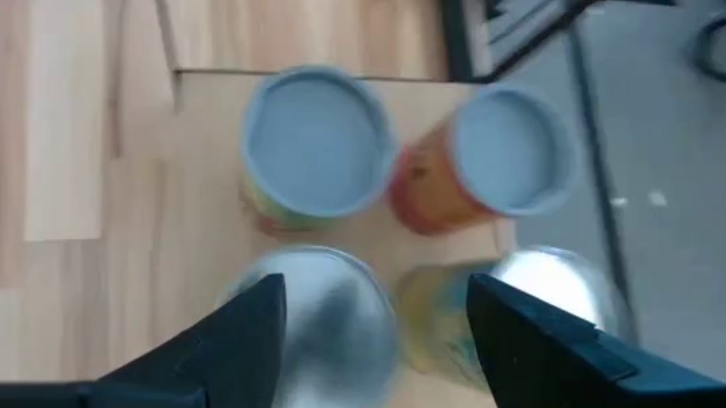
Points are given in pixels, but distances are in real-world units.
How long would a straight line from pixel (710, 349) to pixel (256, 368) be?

About 1959 mm.

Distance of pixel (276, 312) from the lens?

About 90 mm.

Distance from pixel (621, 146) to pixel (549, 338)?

About 1786 mm.

